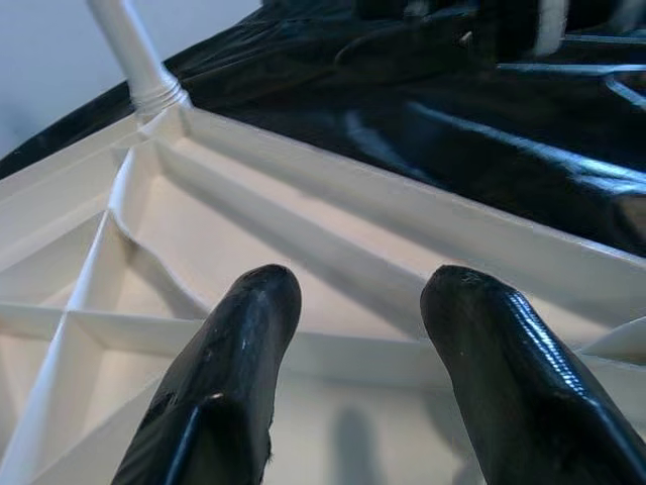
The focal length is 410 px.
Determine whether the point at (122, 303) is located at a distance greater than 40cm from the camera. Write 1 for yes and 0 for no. 0
